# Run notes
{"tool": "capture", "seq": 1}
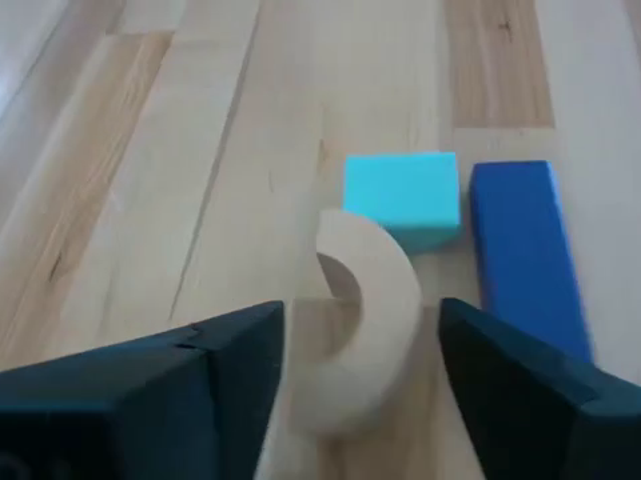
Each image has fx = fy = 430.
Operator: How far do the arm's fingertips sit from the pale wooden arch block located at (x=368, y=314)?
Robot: roughly 0.003 metres
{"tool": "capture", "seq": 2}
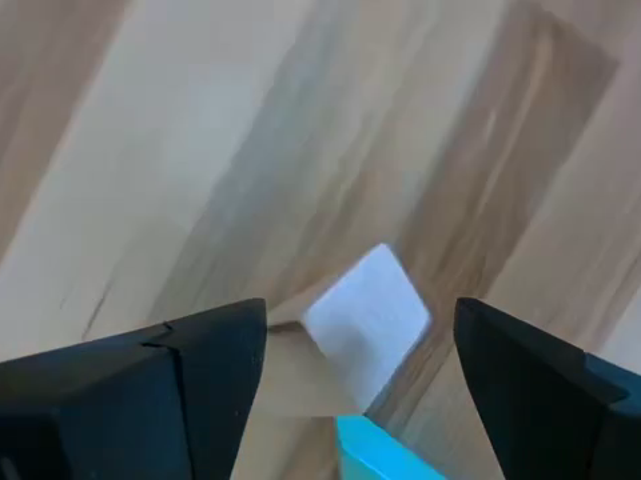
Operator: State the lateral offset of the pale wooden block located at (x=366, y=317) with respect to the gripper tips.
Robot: Just about 0.002 metres to the right.
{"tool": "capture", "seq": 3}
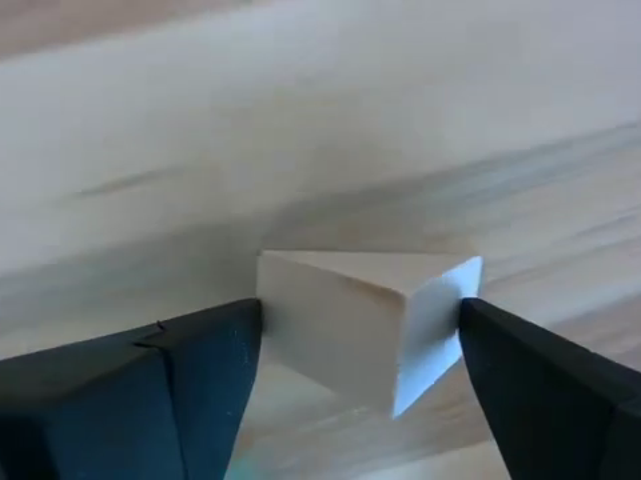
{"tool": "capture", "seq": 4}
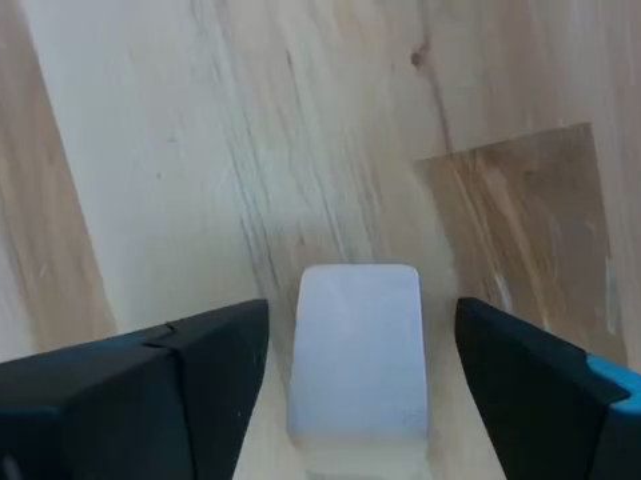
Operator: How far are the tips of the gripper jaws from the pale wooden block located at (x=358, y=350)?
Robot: The gap is 0.016 metres.
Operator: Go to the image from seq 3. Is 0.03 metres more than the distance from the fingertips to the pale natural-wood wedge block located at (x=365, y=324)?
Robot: yes
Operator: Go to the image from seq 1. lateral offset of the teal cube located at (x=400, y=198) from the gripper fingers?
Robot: Roughly 0.015 metres to the right.
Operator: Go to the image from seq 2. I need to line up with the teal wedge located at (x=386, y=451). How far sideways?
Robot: Something like 0.009 metres to the right.
